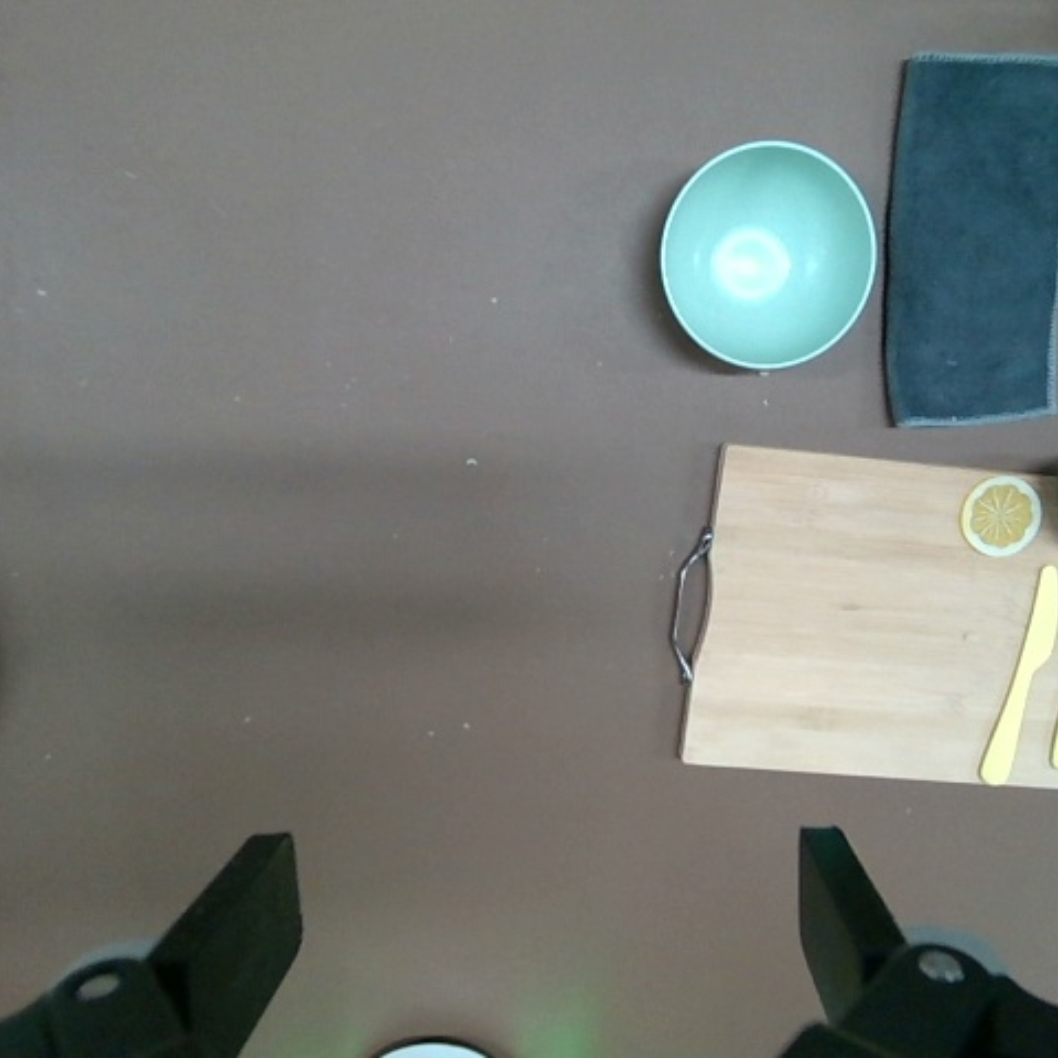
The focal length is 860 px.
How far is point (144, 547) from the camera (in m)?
0.577
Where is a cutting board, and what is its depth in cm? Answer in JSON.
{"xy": [878, 620], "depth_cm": 61.8}
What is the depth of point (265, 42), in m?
0.517
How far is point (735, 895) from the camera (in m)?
0.665
